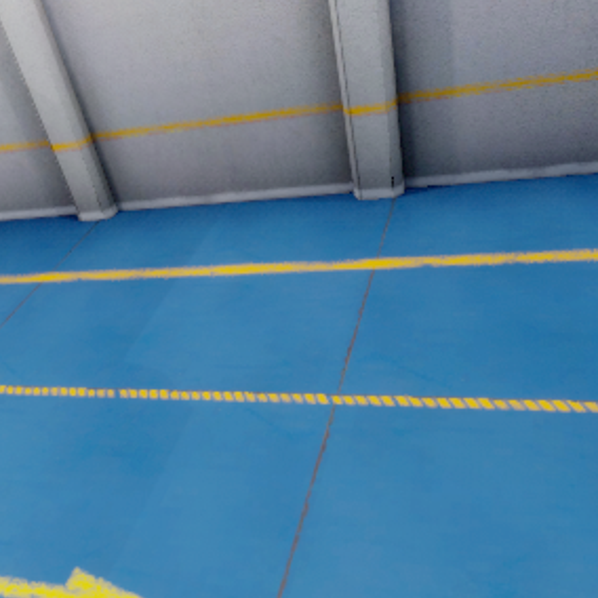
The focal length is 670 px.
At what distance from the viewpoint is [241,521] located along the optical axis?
4.41m

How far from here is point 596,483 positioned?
4.21 meters

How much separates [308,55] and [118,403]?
4.35 meters

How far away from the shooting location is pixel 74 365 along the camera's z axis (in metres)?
6.38

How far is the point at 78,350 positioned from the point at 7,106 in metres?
4.10

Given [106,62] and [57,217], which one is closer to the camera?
[106,62]

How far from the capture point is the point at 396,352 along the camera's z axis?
567 cm

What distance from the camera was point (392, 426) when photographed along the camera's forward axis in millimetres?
4939

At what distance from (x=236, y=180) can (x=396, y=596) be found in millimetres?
6063

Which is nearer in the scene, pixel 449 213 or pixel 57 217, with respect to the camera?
pixel 449 213

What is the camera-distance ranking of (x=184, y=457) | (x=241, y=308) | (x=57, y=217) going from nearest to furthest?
(x=184, y=457)
(x=241, y=308)
(x=57, y=217)

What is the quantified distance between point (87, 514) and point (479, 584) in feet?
9.00

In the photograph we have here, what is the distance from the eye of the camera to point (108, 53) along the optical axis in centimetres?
821

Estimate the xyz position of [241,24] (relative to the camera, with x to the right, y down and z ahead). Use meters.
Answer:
(-0.65, -2.91, 7.68)

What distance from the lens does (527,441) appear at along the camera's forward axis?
460 cm

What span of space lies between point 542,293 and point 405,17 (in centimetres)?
323

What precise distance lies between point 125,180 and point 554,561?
721 cm

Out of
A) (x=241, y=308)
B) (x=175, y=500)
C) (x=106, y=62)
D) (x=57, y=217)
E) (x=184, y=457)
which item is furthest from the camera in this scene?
(x=57, y=217)

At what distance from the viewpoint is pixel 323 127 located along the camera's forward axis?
26.6ft

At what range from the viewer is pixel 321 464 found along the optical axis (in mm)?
4734

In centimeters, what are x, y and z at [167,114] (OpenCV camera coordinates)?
(-163, -219, 845)

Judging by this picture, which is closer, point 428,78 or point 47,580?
point 47,580

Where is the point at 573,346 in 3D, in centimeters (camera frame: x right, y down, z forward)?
(211, 40, 535)
